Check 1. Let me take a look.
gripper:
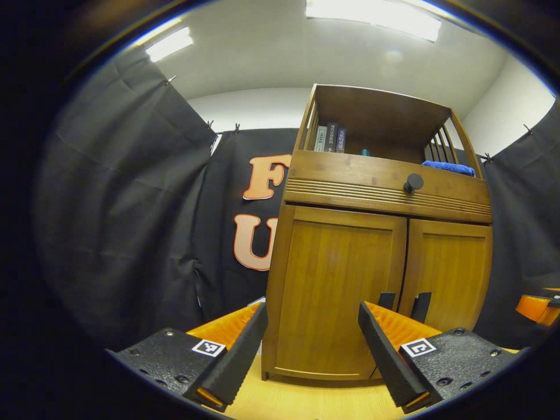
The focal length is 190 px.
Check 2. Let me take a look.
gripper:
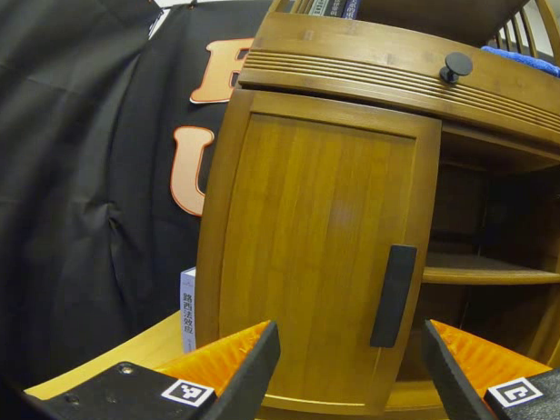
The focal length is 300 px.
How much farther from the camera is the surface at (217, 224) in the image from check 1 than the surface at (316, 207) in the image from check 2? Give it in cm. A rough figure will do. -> 74 cm.
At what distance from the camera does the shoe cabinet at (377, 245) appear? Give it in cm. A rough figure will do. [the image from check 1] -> 30 cm.
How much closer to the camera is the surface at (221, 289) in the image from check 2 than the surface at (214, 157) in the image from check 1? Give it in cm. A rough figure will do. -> 83 cm.
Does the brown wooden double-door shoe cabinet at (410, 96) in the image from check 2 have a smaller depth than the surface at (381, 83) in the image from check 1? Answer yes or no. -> Yes.
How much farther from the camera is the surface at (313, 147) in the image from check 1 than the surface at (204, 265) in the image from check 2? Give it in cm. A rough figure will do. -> 29 cm.
